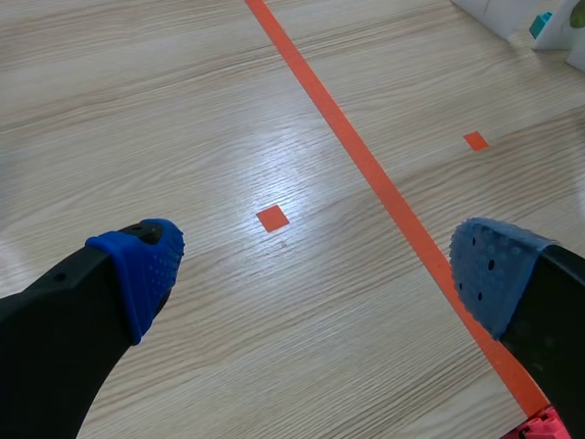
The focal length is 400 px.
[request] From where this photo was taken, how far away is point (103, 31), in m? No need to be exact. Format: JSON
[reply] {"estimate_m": 0.40}
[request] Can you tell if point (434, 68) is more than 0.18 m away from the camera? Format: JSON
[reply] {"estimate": true}
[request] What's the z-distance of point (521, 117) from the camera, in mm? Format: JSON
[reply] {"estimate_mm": 406}
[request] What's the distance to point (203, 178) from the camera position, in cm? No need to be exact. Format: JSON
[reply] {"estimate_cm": 33}
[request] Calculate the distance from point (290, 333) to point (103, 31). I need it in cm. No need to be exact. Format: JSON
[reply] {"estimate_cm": 35}
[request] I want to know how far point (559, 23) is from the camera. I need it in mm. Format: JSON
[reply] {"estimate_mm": 435}
